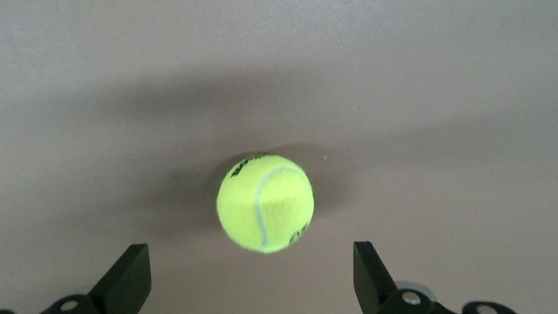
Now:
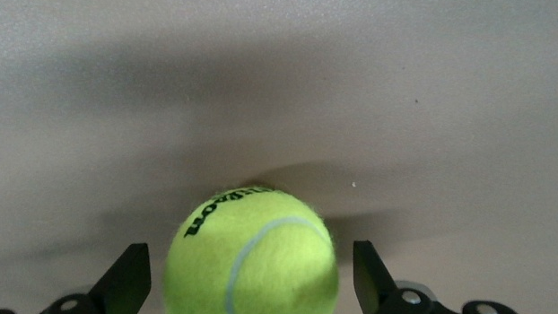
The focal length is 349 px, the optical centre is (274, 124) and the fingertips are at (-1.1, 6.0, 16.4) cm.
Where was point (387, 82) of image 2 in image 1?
[344, 96]
